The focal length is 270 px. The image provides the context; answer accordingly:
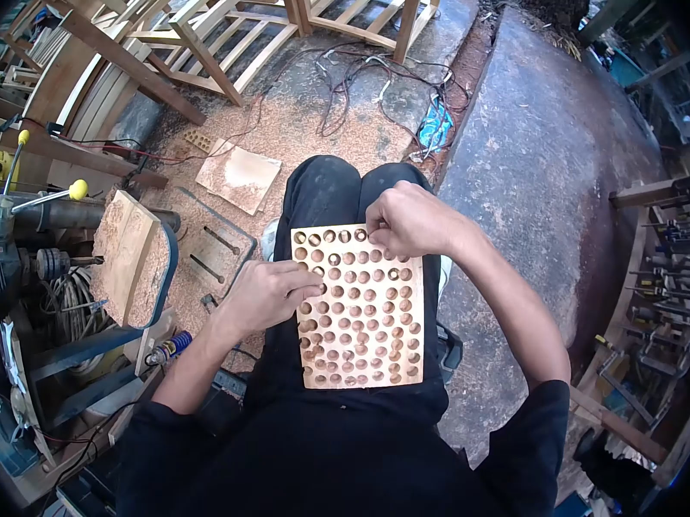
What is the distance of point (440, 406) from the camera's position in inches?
14.87

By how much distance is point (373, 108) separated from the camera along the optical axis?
81.5 cm

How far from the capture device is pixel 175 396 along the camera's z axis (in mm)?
268

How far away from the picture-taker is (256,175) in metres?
0.79

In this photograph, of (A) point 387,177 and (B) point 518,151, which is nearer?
(A) point 387,177

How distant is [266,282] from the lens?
273mm

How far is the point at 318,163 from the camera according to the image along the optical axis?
1.248ft

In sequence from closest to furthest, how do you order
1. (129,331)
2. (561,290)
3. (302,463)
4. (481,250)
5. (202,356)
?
(481,250) → (202,356) → (302,463) → (129,331) → (561,290)

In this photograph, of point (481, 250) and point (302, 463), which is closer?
point (481, 250)

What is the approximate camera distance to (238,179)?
79.1cm

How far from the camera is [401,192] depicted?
0.873 ft

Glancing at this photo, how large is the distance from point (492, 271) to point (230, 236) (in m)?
0.77

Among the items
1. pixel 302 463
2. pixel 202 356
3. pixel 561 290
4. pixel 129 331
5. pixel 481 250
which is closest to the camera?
pixel 481 250

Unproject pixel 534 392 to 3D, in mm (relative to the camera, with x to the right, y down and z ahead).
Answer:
(234, 166, 235)

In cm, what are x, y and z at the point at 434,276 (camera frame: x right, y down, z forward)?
(13.4, 2.8, 38.5)

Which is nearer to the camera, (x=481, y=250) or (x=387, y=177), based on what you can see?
(x=481, y=250)

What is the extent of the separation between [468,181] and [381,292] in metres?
0.66

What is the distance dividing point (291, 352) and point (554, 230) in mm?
1009

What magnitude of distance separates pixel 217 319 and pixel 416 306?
257 mm

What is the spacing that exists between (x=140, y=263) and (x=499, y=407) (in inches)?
48.61

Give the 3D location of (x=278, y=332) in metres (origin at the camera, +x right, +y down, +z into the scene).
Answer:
(-0.101, 0.114, 0.386)

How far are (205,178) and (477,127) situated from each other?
3.229 ft

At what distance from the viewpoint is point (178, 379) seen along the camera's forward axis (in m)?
0.27
